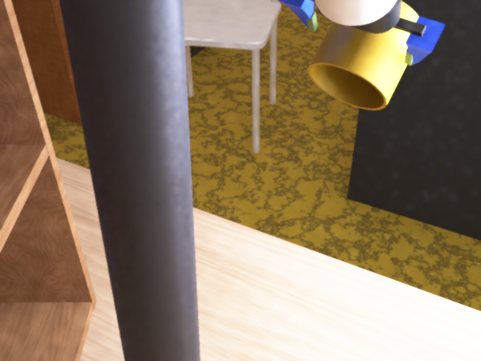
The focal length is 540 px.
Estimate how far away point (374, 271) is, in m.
1.62
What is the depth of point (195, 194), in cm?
192.2
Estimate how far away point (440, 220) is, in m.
1.74
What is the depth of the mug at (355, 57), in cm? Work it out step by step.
Physical size ≈ 8.3 cm
Edge pixels: (322, 41), (399, 78)
Size in the image = √((399 - 322)² + (78 - 41)²) = 85 px
Depth = focal length × physical size / size in the image = 540 × 8.3 / 85 = 52.7 cm
